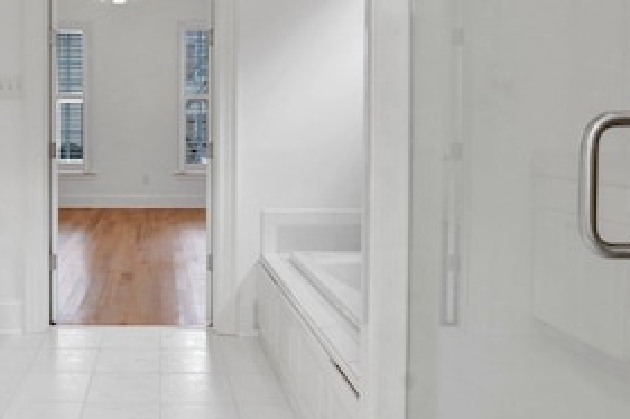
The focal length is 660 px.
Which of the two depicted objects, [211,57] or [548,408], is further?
[211,57]

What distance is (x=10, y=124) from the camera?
297 cm

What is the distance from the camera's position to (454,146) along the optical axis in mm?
1421

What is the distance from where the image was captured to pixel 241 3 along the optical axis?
3.12 m

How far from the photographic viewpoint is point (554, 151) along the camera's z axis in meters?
1.25

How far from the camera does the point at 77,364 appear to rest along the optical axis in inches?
109

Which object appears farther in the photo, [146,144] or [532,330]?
[146,144]

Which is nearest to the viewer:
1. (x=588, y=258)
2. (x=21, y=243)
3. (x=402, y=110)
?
(x=588, y=258)

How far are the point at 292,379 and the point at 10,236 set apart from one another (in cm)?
154

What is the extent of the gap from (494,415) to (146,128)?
22.4ft

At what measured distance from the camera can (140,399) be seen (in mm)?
2477

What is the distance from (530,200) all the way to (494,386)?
0.36 m

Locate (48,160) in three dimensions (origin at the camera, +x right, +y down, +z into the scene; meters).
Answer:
(-1.29, -0.23, 3.02)

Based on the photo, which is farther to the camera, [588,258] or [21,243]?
[21,243]

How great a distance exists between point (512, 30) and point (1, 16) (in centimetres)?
250

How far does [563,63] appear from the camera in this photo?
1.23 metres

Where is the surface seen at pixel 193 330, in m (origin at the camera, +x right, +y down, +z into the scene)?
(-0.62, 0.60, 3.34)

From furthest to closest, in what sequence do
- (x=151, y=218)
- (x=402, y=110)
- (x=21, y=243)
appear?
(x=151, y=218)
(x=21, y=243)
(x=402, y=110)

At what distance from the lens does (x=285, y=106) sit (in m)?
3.26

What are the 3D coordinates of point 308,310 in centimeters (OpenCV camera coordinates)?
(-4, 34, 236)

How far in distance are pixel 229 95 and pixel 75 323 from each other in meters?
1.41

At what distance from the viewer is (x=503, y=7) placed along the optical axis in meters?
1.30

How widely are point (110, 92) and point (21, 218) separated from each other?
15.7 ft
